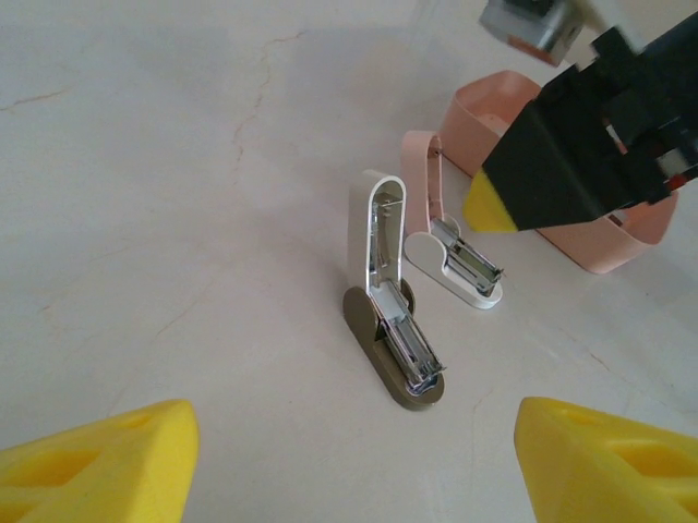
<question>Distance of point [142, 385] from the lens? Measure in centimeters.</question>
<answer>Approx. 16.9 cm.</answer>
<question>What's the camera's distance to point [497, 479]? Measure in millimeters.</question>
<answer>Approx. 194 mm.</answer>
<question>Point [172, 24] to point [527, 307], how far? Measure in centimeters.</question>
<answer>Approx. 33.7 cm.</answer>
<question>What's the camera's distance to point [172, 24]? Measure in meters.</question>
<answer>Approx. 0.334 m.</answer>
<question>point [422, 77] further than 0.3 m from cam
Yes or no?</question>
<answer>Yes.</answer>
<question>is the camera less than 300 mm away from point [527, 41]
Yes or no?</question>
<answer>Yes.</answer>
